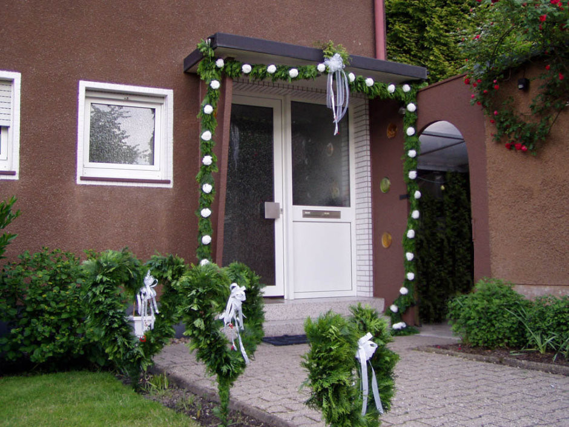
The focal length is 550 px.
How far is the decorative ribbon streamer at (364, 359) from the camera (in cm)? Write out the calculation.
Opposite edges: (370, 332), (377, 411)
Physical span: about 32.7 cm
Apparent span = sqrt((377 - 370)^2 + (411 - 332)^2) = 79 px
Distance = focal length * physical span / apparent span = 550 * 32.7 / 79 = 227.7 cm
